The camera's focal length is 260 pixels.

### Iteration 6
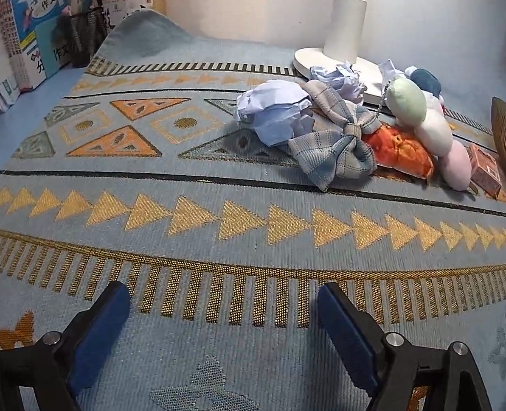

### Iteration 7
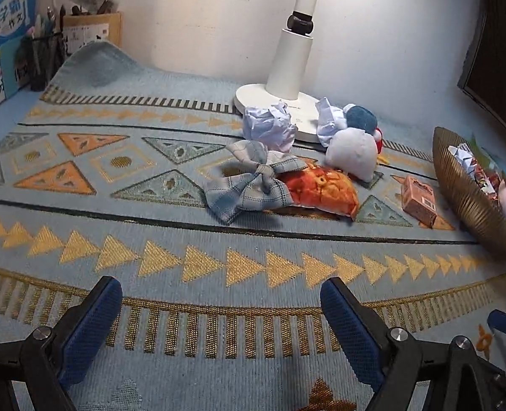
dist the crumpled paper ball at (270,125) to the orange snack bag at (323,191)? Looks like 79 mm.
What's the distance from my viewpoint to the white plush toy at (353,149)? It's about 247 mm away.
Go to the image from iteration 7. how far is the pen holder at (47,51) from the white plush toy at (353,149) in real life About 453 mm, straight-line.
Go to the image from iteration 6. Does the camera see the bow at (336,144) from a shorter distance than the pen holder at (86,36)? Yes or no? yes
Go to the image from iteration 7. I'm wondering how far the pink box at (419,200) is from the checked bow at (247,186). Just about 196 mm.
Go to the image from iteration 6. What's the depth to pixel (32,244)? Pixel (32,244) sits about 117 mm away.
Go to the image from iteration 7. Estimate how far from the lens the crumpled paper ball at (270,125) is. 233 mm from the camera.
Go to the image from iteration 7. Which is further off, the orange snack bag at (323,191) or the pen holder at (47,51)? The pen holder sits farther back.
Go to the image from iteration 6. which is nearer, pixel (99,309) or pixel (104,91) Pixel (99,309), by the look of it.
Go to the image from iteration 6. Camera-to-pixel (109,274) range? About 115 mm.
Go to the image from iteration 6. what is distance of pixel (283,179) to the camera Pixel (283,179) sits about 169 mm away.
